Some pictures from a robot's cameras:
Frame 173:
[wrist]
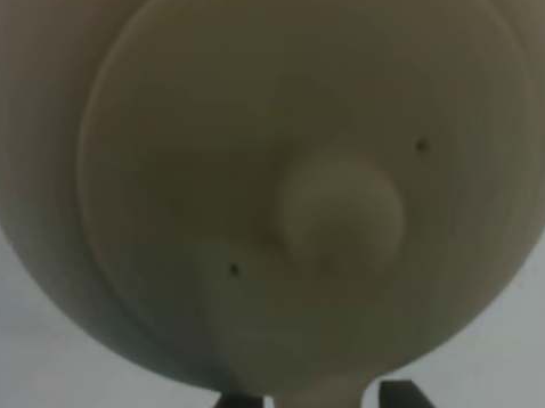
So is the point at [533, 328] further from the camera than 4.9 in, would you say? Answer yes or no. Yes
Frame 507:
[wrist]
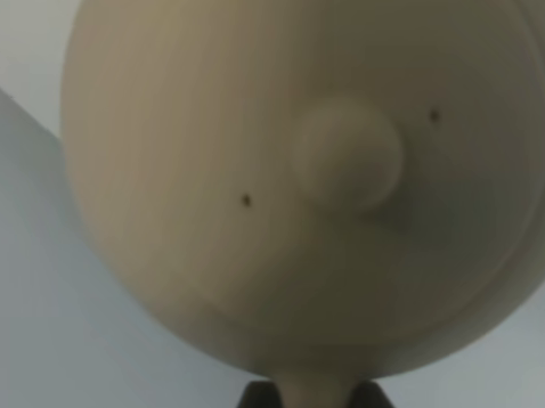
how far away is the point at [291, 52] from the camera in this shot 3.5 in
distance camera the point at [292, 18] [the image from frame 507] 3.5 in
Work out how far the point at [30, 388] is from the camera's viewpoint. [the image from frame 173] 7.3 in
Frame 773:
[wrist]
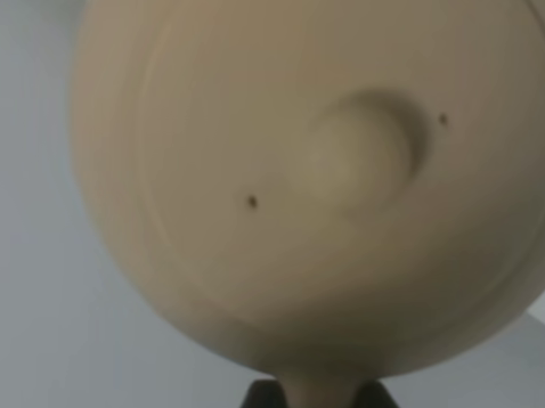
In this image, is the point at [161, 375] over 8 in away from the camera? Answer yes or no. Yes
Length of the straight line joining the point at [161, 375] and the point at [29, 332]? 2.9 in
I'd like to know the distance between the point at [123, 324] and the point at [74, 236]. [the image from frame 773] 2.2 in
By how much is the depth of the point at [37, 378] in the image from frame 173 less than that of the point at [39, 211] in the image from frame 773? 7.9 in
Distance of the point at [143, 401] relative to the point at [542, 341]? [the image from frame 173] 4.6 in
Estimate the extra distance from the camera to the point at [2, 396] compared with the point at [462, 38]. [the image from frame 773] 10.9 in
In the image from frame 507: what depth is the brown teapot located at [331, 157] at 3.6 in
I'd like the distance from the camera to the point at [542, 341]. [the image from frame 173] 7.9 in
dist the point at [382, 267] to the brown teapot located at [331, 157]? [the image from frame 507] 0.7 in
